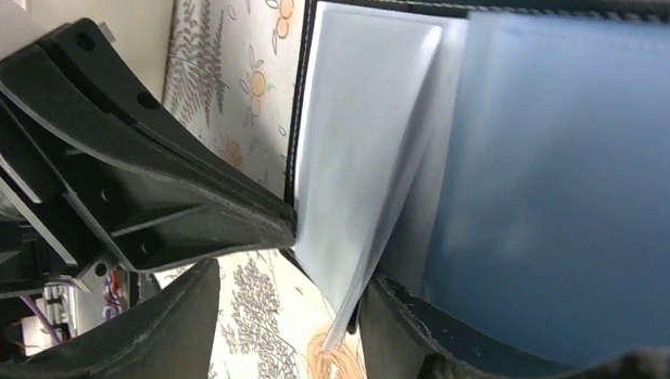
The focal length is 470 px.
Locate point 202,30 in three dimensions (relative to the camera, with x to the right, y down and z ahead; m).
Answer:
(-0.071, -0.084, 0.247)

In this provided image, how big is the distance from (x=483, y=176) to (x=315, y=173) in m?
0.065

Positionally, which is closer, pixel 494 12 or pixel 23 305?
pixel 494 12

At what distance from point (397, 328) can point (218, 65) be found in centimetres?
18.4

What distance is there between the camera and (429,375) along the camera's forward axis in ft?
0.234

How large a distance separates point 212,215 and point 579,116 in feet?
0.432

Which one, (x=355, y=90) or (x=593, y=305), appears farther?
(x=355, y=90)

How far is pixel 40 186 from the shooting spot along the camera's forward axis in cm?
17.2

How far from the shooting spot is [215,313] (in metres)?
0.137

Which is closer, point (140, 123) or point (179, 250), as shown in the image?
point (140, 123)

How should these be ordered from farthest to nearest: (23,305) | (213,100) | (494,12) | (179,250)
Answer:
(23,305), (213,100), (179,250), (494,12)

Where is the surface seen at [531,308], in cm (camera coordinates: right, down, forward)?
(4.2, 2.6, 10.4)

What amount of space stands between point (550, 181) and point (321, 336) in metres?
0.116

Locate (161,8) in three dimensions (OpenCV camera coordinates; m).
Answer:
(-0.100, -0.104, 0.264)

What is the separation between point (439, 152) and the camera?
0.119 meters

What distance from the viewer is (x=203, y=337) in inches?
4.57

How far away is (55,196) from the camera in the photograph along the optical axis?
0.182m

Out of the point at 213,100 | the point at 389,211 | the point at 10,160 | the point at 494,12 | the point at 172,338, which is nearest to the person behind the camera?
the point at 172,338

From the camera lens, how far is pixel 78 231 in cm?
19.3

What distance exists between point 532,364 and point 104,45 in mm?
188

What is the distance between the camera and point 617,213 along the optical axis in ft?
0.301

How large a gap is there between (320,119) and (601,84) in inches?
3.23

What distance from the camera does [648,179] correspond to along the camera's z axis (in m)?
0.088
